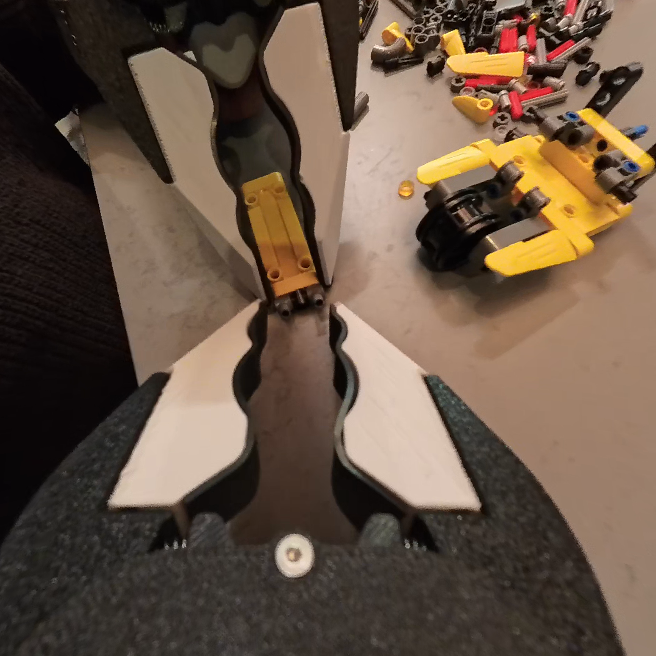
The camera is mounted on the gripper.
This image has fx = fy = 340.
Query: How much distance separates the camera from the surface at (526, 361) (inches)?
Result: The camera is 6.0 in from the surface at (526, 361).
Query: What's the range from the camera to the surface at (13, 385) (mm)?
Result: About 122 mm.
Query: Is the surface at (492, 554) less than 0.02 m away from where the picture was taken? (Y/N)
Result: N
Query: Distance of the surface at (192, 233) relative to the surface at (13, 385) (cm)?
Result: Around 11.1 cm, point to point.
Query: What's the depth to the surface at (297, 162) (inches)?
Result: About 5.5 in.
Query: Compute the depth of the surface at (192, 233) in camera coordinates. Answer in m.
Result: Looks like 0.190 m.
